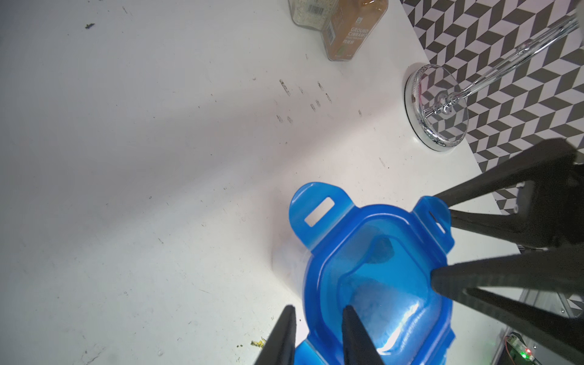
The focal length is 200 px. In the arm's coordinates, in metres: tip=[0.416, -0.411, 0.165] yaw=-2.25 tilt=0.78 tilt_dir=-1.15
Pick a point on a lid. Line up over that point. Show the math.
Lid: at (379, 268)
Spot straight below the gripper: (310, 311)
Offset right in the image ≈ 0.041 m
Offset up in the image ≈ 0.015 m
Image right, in the arm's axes = (cos(yaw), sin(yaw)) = (cos(-2.25), sin(-2.25)) = (-0.628, -0.778)
Image up, in the arm's axes = (-sin(yaw), cos(yaw)) = (0.778, -0.628)
Move = offset right × image right + offset up × image up = 0.041 × (-0.628, -0.778) + 0.015 × (0.778, -0.628) = (-0.014, -0.041) m
New position = tip + move = (0.416, -0.411) + (-0.014, -0.041) = (0.402, -0.452) m
Distance to move = √((-0.014)² + (-0.041)²) = 0.043 m
Lined up before moving (within 0.02 m)? 0.043 ≥ 0.02, so no
